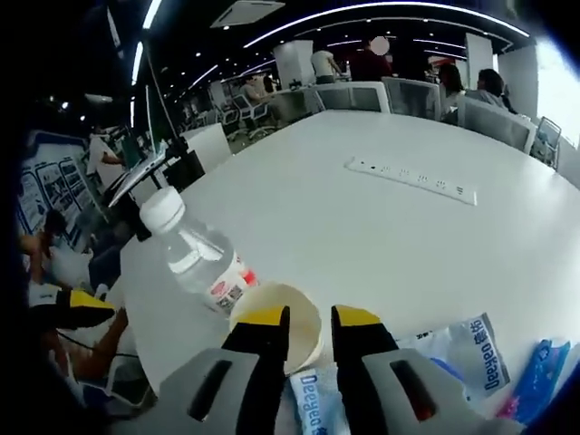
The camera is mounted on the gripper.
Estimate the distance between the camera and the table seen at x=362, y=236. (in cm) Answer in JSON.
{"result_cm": 28.6}
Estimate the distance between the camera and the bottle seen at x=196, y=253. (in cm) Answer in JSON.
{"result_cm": 12.4}
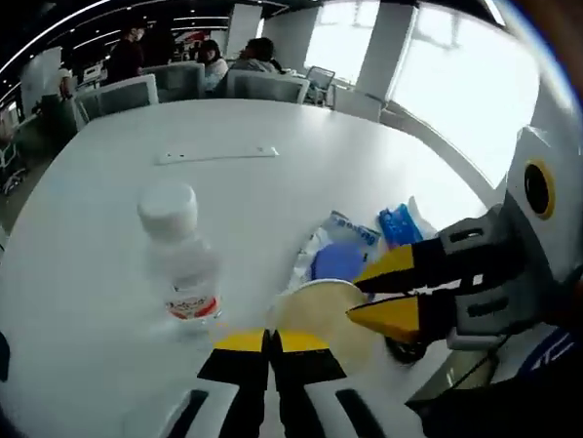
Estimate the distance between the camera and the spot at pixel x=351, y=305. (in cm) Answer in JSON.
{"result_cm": 12.4}
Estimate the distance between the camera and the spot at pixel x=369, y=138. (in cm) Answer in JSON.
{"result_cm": 79.0}
